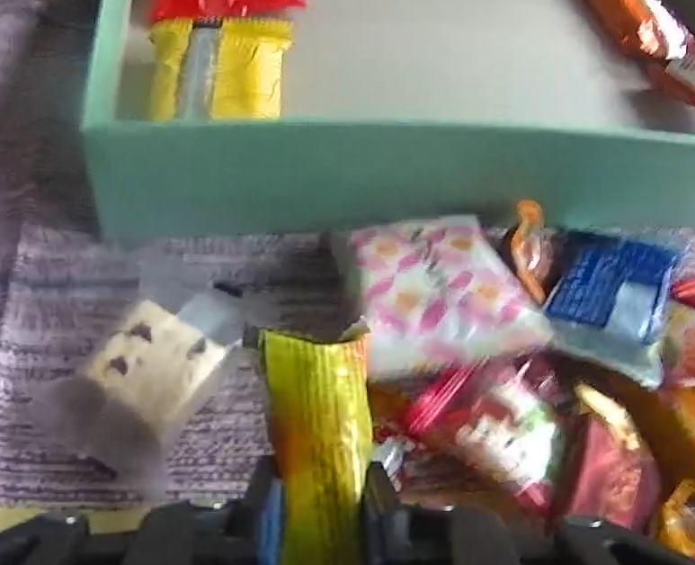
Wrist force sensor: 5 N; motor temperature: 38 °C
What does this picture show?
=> A gripper is holding a yellow-green packet in front of a pale teal box, with other small wrapped items that look like candies or snacks around it.
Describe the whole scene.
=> A pale teal box with a light inside sits on a streaky purplish-grey surface, with a few brightly wrapped items in it. In front of the box are more small packets, including a clear-wrapped cream piece with dark spots, a white one with a pink flower pattern and a blue one. At the bottom, dark gripper fingers hold a shiny yellow-green packet.
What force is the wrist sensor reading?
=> 5 N
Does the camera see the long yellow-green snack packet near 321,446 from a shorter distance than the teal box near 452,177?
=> Yes
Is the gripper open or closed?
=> It is closed around a packet.
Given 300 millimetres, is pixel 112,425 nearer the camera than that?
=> Yes
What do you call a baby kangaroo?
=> A joey
